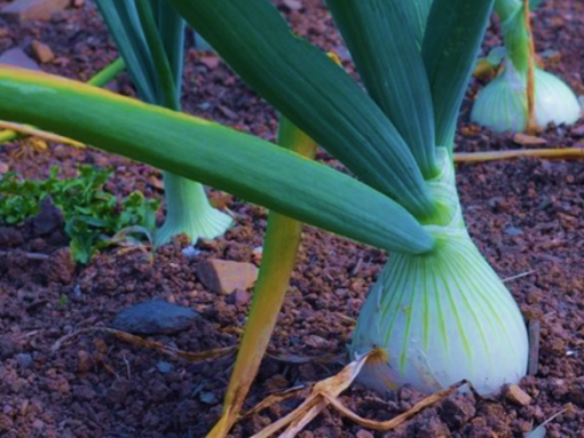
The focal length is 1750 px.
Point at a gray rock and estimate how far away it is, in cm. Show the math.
Position in the image: (155, 318)
Opposite edges: (112, 321), (199, 316)
Apparent span = √((199 - 112)² + (321 - 316)²) = 87 px
Real span ≈ 5.7 cm
Depth = focal length · real span / apparent span = 1750 · 5.7 / 87 = 114.7 cm
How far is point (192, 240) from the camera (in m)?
1.254
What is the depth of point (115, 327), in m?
1.136
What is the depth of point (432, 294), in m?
0.997
